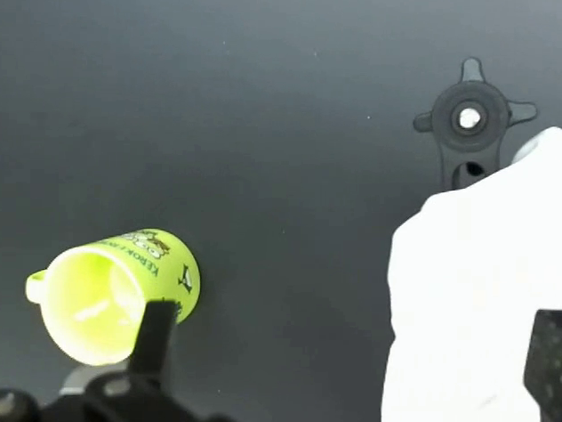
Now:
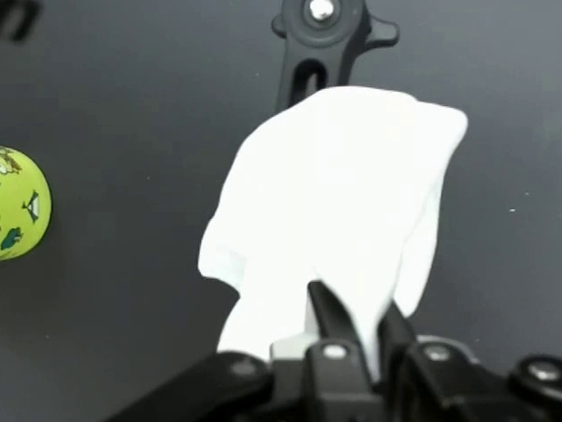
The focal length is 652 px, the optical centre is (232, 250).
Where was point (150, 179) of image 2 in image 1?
[286, 232]
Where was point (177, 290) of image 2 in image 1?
[331, 330]
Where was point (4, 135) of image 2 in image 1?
[147, 219]
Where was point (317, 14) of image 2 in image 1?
[466, 124]
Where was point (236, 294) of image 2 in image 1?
[389, 324]
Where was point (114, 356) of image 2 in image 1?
[283, 399]
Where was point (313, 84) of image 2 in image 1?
[466, 173]
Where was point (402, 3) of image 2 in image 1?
[501, 19]
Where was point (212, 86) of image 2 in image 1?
[327, 136]
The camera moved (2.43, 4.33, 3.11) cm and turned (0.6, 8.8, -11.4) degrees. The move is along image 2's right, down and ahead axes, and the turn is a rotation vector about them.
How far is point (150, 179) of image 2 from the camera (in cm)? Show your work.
Match in image 1: (286, 232)
Lens distortion: small
Corrected for the turn = (286, 232) rotated by (-0.6, -8.8, 11.4) degrees = (188, 240)
Parallax in y = 240 - 179 = 61 px
Pixels from centre = 240 - 250 = -10 px
Depth = (focal length × move down - pixels from centre × move ahead) / parallax = (652 × 4.33 - (-10) × 3.11) / 61 = (2823.16 - (-31.1)) / 61 = 2854.26 / 61 = 46.8 cm
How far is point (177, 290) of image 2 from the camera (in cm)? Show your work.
Match in image 1: (331, 330)
Lens distortion: small
Corrected for the turn = (331, 330) rotated by (-0.6, -8.8, 11.4) degrees = (213, 344)
Parallax in y = 344 - 290 = 54 px
Pixels from centre = 344 - 250 = 94 px
Depth = (focal length × move down - pixels from centre × move ahead) / parallax = (652 × 4.33 - 94 × 3.11) / 54 = (2823.16 - 292.34) / 54 = 2530.82 / 54 = 46.9 cm
